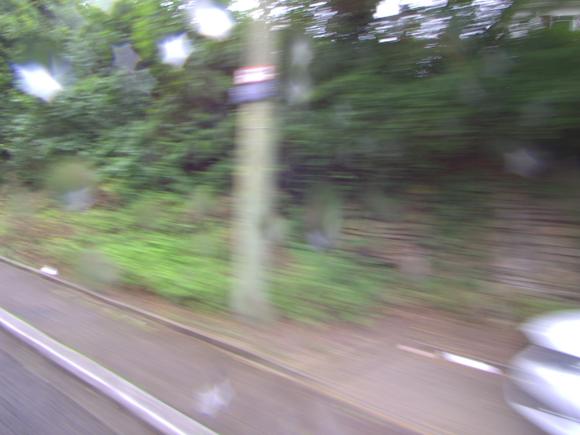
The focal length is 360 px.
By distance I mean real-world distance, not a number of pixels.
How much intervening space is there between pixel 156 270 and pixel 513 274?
5.32m

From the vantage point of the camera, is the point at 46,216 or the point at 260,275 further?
the point at 46,216

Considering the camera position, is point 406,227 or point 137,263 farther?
point 406,227

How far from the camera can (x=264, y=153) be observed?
4351 mm

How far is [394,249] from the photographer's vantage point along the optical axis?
6.20 meters

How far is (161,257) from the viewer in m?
5.61

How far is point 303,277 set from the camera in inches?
185

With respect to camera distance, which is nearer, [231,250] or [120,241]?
[231,250]

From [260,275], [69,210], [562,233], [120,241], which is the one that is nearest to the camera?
[260,275]

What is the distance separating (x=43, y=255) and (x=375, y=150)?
6646mm

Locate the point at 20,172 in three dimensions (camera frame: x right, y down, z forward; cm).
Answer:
(-947, -153, 1256)

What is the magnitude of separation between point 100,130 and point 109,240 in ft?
17.7

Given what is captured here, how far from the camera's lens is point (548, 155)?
5642mm

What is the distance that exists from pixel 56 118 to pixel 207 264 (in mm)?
6875

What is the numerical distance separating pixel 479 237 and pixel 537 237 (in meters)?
0.76

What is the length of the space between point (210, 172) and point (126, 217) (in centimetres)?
225

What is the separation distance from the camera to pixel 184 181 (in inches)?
300

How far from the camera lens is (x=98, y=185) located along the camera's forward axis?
331 inches

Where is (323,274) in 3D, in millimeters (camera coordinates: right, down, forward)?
(464, 759, 4880)

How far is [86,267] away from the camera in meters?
5.83

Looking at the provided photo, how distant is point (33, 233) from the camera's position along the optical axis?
23.9 feet

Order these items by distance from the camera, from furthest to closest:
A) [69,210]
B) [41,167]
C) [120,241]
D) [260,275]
1. [41,167]
2. [69,210]
3. [120,241]
4. [260,275]

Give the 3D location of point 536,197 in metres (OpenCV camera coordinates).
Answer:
(3.60, -0.28, 5.26)
